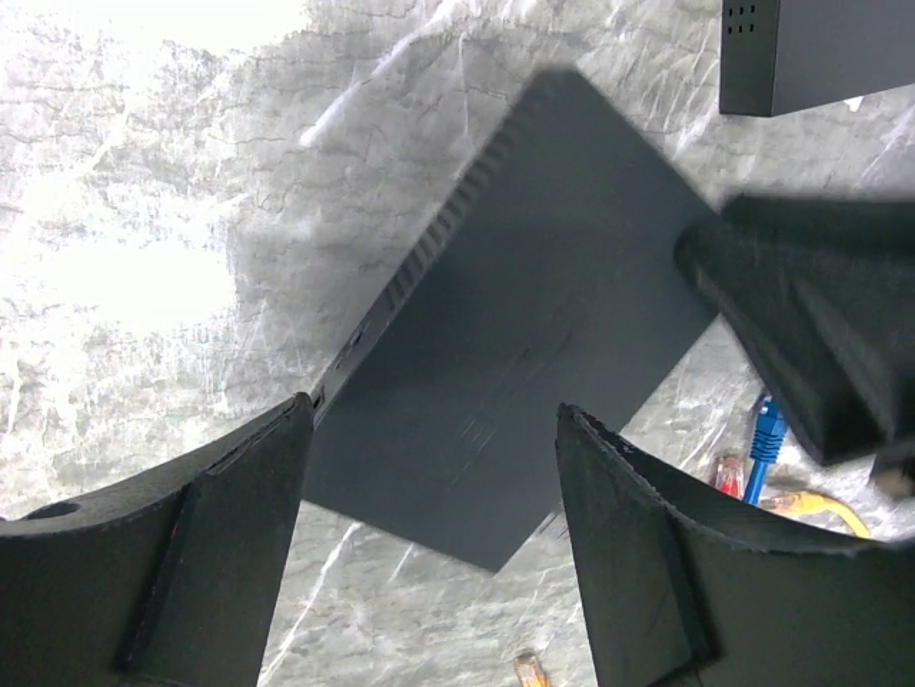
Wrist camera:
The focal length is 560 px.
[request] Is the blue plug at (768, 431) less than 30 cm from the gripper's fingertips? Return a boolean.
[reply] True
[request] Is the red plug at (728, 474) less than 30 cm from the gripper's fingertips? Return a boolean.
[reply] True
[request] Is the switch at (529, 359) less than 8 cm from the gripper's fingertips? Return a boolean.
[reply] True
